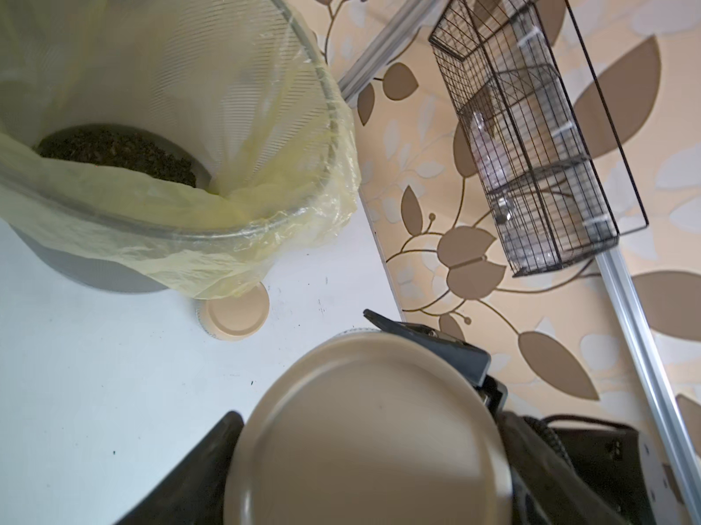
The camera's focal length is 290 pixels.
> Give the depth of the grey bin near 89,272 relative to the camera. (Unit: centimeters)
Around 36.8 cm
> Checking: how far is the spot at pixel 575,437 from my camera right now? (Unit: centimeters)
Around 20.3 cm
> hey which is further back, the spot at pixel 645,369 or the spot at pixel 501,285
The spot at pixel 501,285
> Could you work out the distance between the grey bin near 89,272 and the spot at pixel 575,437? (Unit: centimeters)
Around 50.9 cm
